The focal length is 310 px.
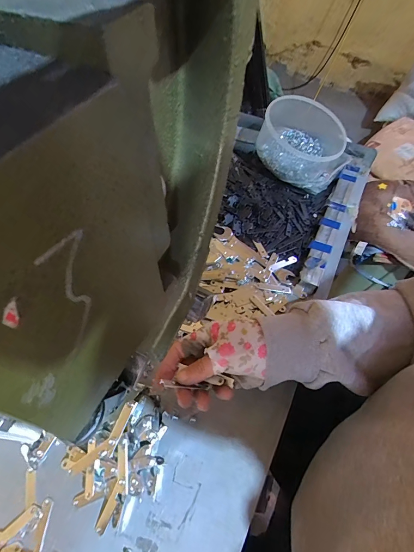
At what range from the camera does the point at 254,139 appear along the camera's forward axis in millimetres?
616

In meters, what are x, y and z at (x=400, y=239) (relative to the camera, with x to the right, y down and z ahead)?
(0.563, -0.105, 0.903)

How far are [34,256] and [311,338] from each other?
27.9 cm

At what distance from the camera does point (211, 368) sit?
1.019 feet

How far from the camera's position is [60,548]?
0.955 feet

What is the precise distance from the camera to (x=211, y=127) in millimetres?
159

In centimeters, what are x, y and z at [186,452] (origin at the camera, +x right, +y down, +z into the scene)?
(-2.3, 19.2, 33.9)

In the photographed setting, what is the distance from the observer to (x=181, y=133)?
16.8 cm

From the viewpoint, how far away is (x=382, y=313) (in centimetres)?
32.7

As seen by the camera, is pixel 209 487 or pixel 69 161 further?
pixel 209 487

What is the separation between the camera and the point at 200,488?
320 mm

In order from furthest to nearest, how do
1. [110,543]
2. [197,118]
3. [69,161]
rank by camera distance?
[110,543] > [197,118] > [69,161]

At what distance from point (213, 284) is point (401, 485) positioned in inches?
11.59

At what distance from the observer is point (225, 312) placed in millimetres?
423

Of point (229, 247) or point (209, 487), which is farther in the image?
point (229, 247)

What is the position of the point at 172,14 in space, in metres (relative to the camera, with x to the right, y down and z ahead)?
(-0.015, -0.110, 0.130)

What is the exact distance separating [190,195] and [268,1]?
8.877 feet

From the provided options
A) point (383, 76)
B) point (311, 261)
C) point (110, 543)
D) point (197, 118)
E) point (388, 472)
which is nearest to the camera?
point (197, 118)

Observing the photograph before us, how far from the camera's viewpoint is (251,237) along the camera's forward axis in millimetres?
504

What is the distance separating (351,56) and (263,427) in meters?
2.689

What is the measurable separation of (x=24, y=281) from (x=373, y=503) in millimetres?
303

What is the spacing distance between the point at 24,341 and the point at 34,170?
4.7 cm
